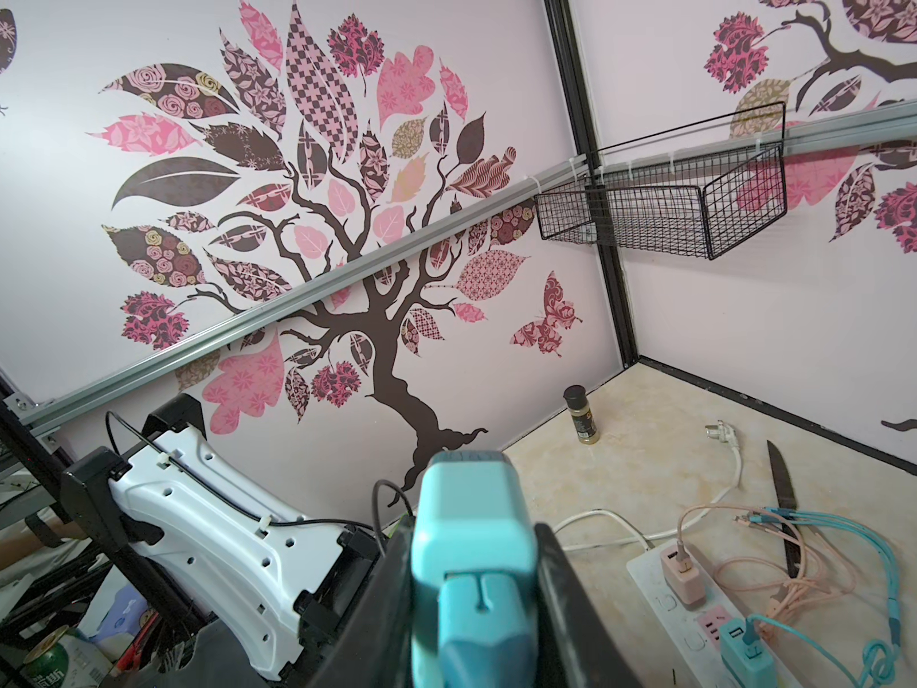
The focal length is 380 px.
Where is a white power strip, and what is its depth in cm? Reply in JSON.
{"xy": [693, 624], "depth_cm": 41.8}
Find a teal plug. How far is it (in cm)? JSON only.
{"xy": [747, 657], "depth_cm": 34.4}
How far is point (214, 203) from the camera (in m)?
0.573
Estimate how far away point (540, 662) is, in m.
0.068
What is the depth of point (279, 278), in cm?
63.8
